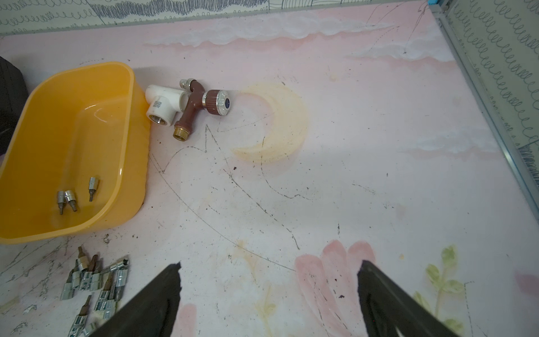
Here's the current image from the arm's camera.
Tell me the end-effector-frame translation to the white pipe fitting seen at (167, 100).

left: 16.4 centimeters, up: 3.8 centimeters, forward: 25.4 centimeters

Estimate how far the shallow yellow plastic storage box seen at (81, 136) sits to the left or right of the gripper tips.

left: 32.7 centimeters

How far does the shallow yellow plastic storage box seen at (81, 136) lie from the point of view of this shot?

approximately 32.9 centimeters

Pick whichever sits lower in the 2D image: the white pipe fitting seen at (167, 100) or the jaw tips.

the jaw tips

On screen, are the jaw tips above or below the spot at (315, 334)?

above

